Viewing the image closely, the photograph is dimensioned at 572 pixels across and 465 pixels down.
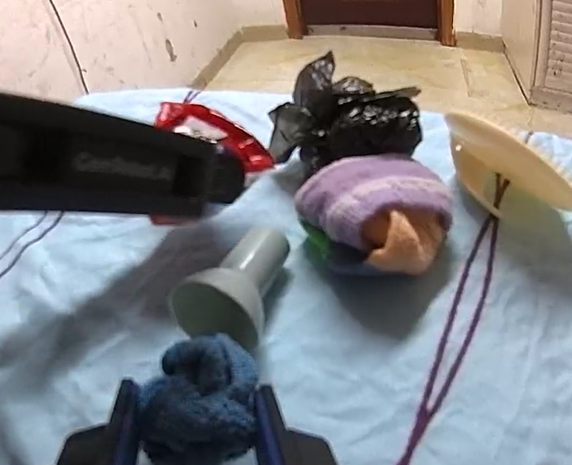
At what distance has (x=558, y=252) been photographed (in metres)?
0.18

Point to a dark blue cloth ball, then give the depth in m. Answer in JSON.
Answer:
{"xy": [202, 372], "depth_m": 0.108}

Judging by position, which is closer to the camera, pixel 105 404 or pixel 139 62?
pixel 105 404

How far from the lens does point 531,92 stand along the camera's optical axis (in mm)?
1697

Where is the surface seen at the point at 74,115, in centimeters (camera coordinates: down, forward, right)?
(-2.1, 7.1, -3.5)

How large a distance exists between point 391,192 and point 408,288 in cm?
3.8

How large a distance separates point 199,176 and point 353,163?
0.313ft

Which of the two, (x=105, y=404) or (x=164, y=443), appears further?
(x=105, y=404)

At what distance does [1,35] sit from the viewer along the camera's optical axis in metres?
0.93

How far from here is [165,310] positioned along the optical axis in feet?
0.57

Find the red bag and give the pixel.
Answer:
(226,134)

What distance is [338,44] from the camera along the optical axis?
2282mm

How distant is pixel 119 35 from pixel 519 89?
166.9cm

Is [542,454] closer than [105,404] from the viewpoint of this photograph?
Yes

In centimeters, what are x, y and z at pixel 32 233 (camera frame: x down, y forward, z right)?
(-0.2, 22.0, -13.5)

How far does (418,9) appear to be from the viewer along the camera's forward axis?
2.18 meters

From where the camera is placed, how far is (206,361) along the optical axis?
0.11 m

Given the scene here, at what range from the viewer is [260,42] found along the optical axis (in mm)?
2435

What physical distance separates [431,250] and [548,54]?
6.181ft
